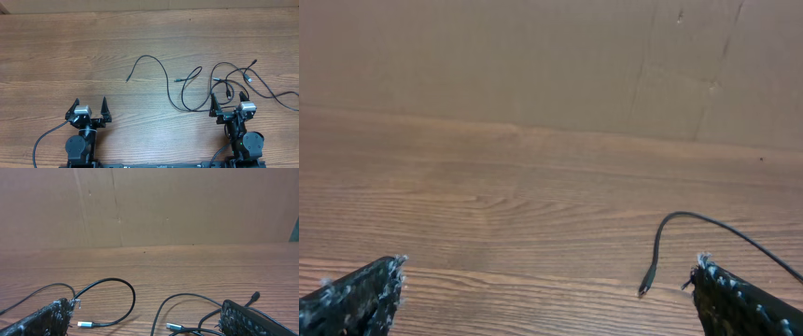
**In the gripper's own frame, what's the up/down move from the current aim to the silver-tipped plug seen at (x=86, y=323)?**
183 mm down

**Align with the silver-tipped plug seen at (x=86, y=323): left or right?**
left

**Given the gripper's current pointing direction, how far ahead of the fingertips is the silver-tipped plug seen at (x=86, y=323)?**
139 mm

